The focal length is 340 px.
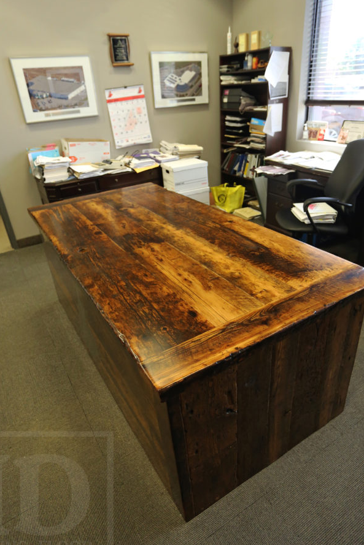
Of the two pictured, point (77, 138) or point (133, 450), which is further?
point (77, 138)

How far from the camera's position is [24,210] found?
12.3ft

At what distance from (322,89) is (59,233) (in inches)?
121

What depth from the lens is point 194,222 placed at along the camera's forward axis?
6.37 feet

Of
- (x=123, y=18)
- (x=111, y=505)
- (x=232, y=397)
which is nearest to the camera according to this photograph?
(x=232, y=397)

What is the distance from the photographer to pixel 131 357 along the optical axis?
108cm

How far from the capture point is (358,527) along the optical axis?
122 centimetres

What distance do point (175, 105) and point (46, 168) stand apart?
1.76 metres

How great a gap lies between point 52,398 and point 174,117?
3.51 metres

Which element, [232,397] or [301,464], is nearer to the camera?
[232,397]

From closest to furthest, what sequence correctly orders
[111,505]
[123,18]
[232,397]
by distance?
1. [232,397]
2. [111,505]
3. [123,18]

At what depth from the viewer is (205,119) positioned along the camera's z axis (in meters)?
4.44

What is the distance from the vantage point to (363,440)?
1.52m

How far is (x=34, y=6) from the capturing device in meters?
3.19

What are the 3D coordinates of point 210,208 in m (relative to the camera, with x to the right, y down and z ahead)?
(0.18, -0.40, 2.14)

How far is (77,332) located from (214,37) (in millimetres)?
3827

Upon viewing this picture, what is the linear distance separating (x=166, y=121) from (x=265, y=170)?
152cm

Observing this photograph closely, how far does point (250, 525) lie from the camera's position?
125 cm

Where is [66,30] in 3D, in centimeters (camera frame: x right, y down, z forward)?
(-109, -230, 337)

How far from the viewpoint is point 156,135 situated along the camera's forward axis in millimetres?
4161

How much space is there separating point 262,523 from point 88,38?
412 cm

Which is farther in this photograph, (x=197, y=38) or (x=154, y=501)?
(x=197, y=38)

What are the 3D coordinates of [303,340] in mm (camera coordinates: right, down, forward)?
(444, 249, 1236)
